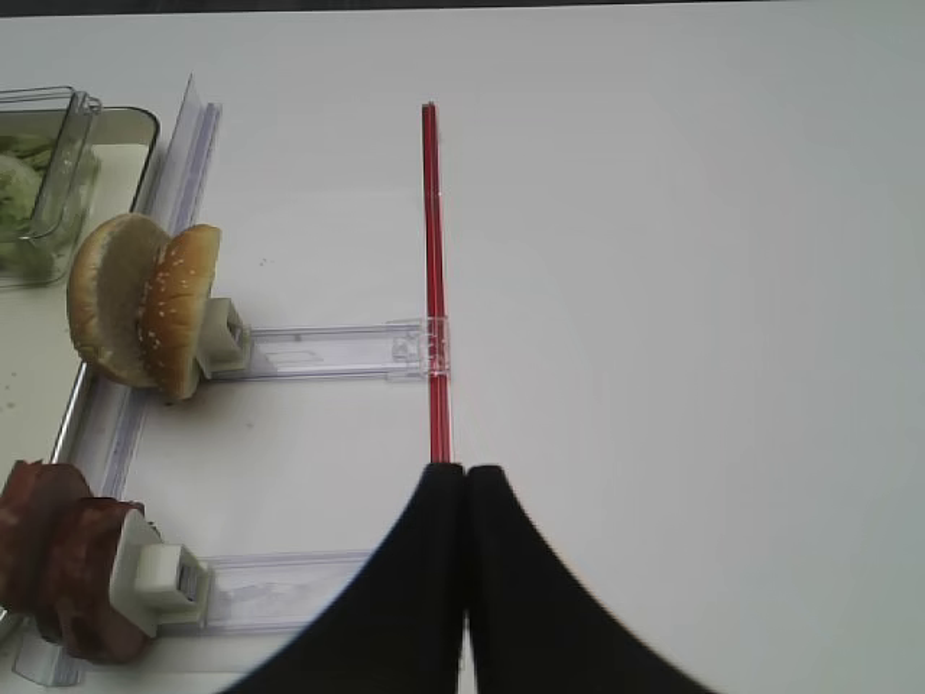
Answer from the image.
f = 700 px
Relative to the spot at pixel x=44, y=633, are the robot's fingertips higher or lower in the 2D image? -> higher
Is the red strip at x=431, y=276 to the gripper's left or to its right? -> left
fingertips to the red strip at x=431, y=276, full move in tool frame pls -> left by 20 mm, down by 61 mm and forward by 324 mm
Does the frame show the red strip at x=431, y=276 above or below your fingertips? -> above
